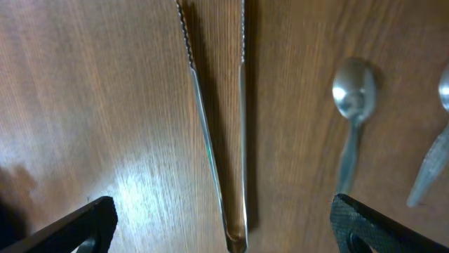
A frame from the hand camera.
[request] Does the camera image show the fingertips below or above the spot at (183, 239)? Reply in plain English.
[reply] In the camera image, the fingertips are above the spot at (183, 239).
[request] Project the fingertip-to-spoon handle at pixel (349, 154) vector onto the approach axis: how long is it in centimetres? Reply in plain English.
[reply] Along where the gripper points, the separation between its tips and the spoon handle at pixel (349, 154) is 8.5 centimeters.
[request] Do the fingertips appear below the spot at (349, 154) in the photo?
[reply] Yes.
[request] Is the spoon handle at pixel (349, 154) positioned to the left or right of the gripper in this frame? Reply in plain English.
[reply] Compared with the jaws, the spoon handle at pixel (349, 154) is off to the right.
